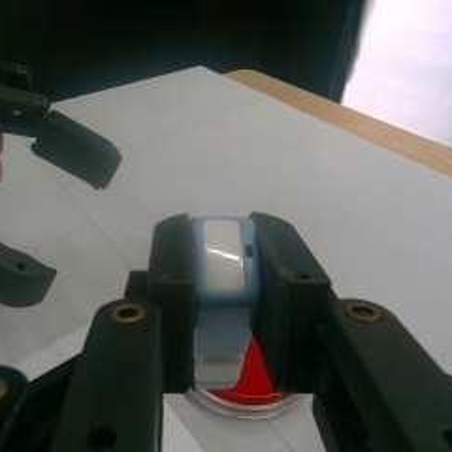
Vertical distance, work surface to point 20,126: 12 cm.
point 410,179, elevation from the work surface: 0 cm.
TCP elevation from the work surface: 13 cm.
